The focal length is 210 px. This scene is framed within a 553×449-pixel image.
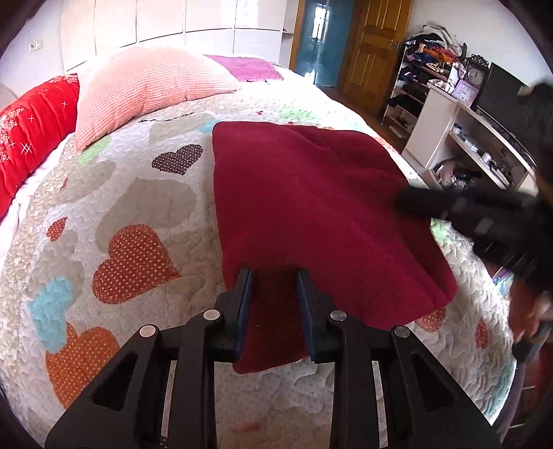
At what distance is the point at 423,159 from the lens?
1241mm

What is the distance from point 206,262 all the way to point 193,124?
282 mm

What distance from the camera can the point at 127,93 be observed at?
287 mm

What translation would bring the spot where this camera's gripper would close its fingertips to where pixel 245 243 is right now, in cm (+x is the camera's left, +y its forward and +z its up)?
(1.8, 1.2, 2.4)

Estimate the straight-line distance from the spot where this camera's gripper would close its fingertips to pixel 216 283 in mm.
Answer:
64

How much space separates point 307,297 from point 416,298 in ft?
0.289

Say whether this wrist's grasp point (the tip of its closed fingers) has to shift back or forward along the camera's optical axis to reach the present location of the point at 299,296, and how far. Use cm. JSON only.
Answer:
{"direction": "back", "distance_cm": 2.4}

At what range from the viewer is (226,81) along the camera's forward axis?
423 millimetres

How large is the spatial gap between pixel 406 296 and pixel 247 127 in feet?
0.809

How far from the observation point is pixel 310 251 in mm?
138

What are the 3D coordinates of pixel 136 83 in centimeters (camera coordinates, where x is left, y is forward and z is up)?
(27.7, 29.0, 29.0)

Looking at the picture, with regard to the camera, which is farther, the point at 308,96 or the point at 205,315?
the point at 308,96

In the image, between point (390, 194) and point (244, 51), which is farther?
point (244, 51)

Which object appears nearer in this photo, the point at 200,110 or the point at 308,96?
the point at 200,110

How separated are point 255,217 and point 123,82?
0.420 metres

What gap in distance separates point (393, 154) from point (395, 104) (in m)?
1.916

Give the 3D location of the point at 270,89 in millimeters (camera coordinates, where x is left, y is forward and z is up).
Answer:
(9, 515, 387)

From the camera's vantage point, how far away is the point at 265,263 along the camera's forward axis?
133 millimetres

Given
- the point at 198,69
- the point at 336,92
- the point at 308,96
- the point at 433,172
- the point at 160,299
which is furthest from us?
the point at 336,92

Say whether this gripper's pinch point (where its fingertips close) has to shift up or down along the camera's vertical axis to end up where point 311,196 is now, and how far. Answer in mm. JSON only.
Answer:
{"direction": "up", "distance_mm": 59}

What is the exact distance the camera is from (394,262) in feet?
0.446

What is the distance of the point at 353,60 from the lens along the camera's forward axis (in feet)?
6.803

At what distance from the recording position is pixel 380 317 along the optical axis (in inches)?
4.54

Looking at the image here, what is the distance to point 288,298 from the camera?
12.1cm

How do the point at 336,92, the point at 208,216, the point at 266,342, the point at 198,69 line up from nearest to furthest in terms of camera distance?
the point at 266,342, the point at 208,216, the point at 198,69, the point at 336,92

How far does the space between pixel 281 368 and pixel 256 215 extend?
118mm

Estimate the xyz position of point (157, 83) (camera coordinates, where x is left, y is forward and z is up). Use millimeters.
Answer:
(244, 324, 301)
